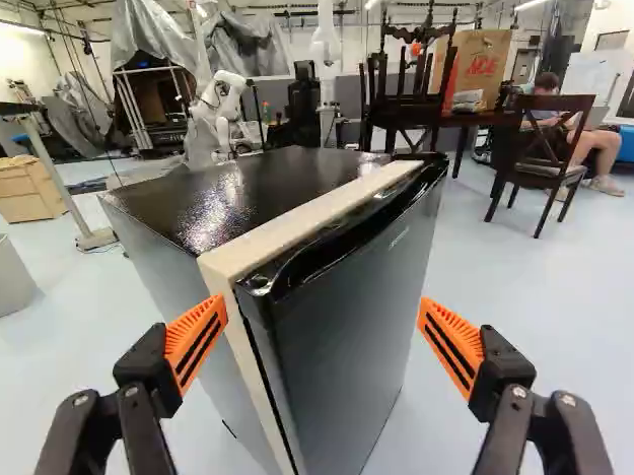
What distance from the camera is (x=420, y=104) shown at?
192.7 cm

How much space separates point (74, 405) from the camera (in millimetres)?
94

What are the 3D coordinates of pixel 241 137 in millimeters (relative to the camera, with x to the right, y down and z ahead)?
(-741, -988, 2480)

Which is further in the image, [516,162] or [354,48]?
[354,48]

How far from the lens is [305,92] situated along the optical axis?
7.632ft

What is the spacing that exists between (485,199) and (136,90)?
5.651 m

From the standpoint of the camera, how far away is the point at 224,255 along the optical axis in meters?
0.211

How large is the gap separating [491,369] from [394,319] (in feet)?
1.228

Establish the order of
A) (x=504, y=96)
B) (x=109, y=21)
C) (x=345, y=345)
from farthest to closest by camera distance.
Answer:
(x=109, y=21), (x=504, y=96), (x=345, y=345)

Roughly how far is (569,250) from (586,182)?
1675 mm

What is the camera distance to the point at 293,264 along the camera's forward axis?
0.203 m

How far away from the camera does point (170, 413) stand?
0.376 ft

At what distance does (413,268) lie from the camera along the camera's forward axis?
468 mm

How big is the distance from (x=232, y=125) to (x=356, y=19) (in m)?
5.824

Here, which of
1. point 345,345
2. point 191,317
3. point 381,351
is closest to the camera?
point 191,317

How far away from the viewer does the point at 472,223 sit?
1905mm

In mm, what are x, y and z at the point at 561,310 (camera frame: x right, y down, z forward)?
(1173, 348, 1082)

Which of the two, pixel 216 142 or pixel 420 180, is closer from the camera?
pixel 420 180

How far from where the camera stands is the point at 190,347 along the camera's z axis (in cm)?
13.0

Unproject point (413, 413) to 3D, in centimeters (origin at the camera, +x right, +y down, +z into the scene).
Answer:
(31.8, 58.2, 75.6)

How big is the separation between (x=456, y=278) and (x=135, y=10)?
18.133 feet

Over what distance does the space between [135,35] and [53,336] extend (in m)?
4.588

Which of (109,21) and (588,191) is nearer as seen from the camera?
(588,191)
